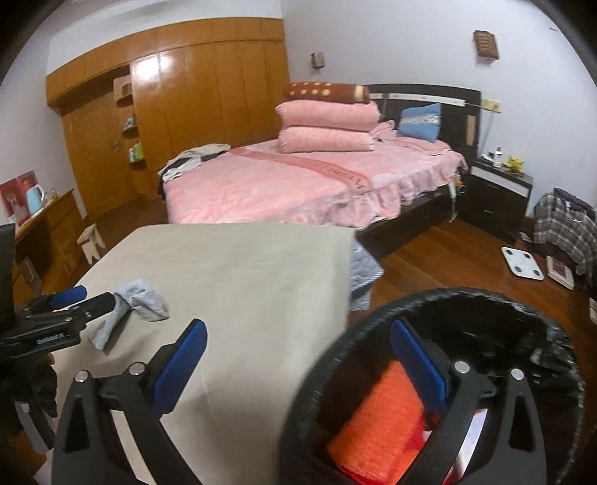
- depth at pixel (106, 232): 203.4 cm.
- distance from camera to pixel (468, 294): 22.2 cm.
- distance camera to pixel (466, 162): 133.0 cm.
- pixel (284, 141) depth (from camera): 131.3 cm.
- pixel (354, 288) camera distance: 47.2 cm.
